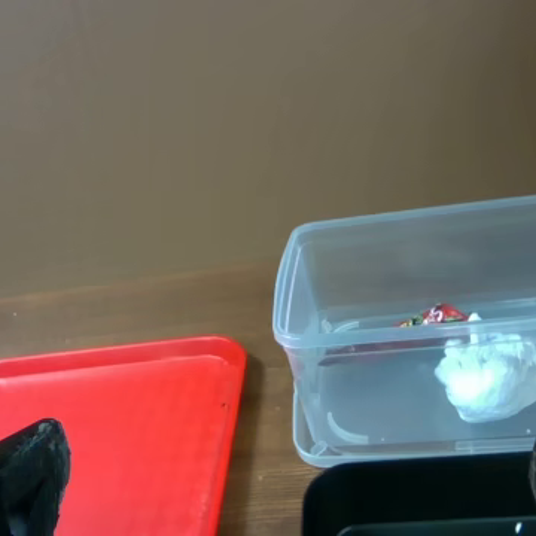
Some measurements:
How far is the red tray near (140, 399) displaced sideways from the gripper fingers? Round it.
14 centimeters left, more or less.
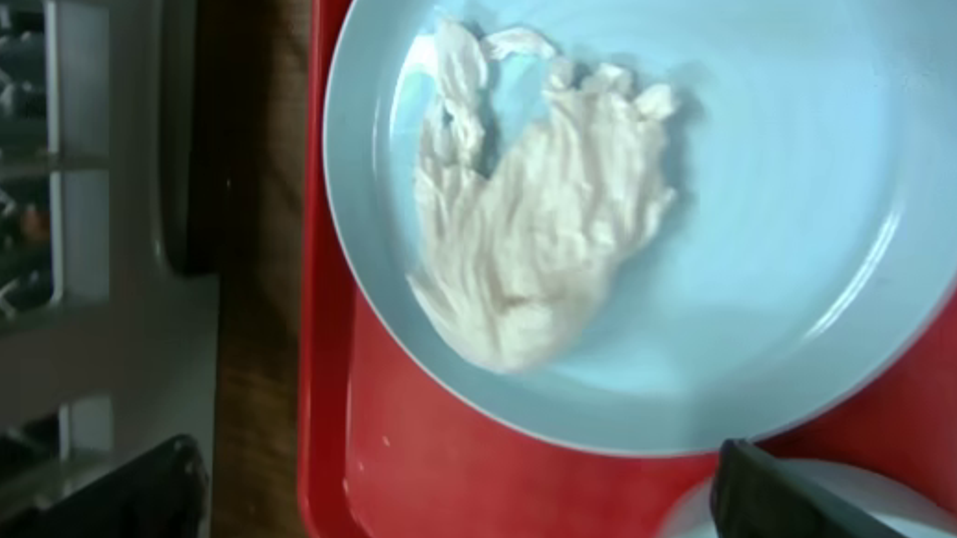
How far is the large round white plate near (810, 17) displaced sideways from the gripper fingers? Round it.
10 centimeters right, more or less.
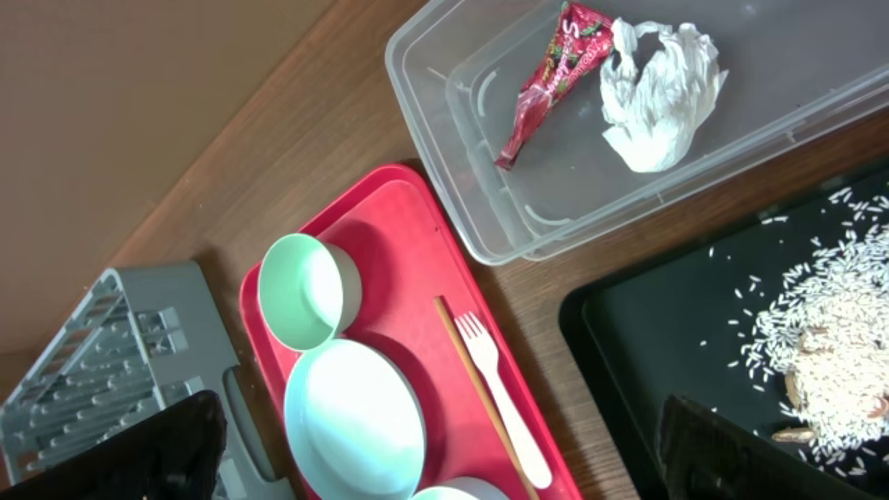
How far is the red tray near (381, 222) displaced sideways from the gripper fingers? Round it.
6 centimeters left, more or less.
